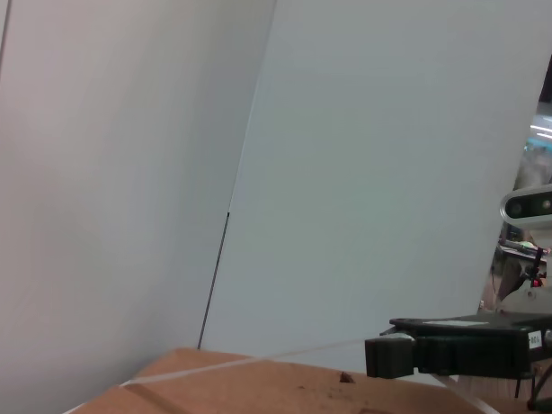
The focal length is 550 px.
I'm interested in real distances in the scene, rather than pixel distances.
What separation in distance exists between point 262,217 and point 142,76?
12.02 inches

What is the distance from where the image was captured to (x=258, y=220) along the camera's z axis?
2.927 ft

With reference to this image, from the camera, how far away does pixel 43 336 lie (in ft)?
2.204

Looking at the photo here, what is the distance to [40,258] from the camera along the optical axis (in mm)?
638

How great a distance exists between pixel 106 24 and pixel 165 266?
35.6 cm

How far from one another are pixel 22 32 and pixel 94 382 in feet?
1.539

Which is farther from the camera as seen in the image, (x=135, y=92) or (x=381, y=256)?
(x=381, y=256)

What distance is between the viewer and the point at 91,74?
0.628 meters

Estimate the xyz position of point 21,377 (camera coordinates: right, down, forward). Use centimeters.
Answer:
(-30.7, 20.6, 66.1)

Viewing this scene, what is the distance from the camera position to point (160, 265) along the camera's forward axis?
2.662 ft

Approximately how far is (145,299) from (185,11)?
406mm

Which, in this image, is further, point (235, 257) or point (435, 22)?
point (235, 257)

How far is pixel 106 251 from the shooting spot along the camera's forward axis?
717mm

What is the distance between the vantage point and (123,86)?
0.669 metres

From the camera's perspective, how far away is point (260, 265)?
0.894m

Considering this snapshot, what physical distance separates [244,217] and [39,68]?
0.413 meters

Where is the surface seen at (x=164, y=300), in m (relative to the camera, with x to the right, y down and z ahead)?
(-0.172, 0.143, 0.838)

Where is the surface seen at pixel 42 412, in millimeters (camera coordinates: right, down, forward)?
(-298, 263, 700)

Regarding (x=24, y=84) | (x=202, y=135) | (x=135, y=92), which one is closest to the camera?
(x=24, y=84)

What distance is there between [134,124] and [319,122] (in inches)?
11.32

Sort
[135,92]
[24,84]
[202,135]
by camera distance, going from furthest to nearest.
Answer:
[202,135] → [135,92] → [24,84]

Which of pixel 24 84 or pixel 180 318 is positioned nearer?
pixel 24 84

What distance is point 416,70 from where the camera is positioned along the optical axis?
782 millimetres
